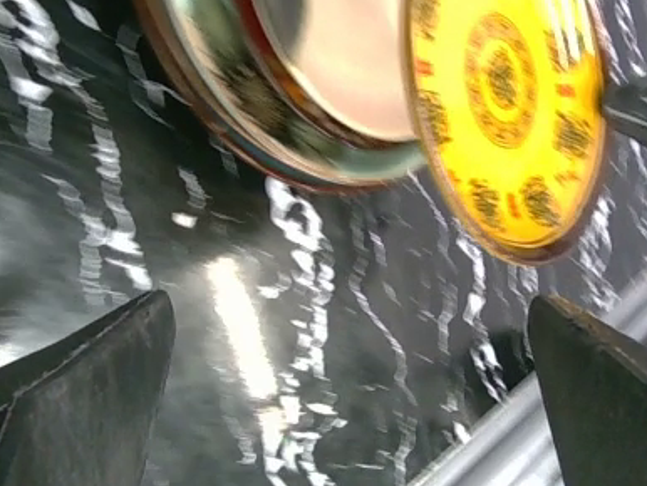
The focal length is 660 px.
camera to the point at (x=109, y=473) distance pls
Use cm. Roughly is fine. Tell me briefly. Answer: The distance between the lens and the point at (x=109, y=473) is 11 centimeters.
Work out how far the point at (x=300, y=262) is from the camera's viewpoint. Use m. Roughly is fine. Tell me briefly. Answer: The camera sees the point at (x=300, y=262) at a depth of 0.34 meters.
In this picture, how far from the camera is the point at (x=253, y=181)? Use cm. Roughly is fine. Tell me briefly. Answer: The point at (x=253, y=181) is at a depth of 32 centimeters.
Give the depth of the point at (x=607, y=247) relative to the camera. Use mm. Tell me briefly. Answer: The point at (x=607, y=247) has a depth from the camera of 564 millimeters.
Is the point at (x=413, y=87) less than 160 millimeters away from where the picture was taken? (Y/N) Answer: N.
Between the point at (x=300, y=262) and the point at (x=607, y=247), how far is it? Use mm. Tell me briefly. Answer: Measured point to point, the point at (x=607, y=247) and the point at (x=300, y=262) are 344 millimeters apart.
